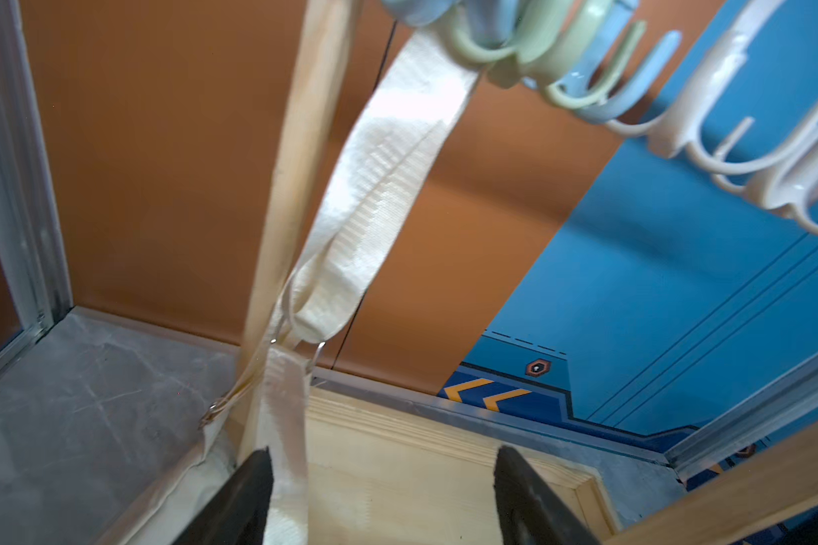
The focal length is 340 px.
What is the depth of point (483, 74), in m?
0.144
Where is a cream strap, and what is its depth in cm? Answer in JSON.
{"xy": [404, 125], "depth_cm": 15.0}
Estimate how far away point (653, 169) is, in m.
0.392
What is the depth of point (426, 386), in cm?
61.0
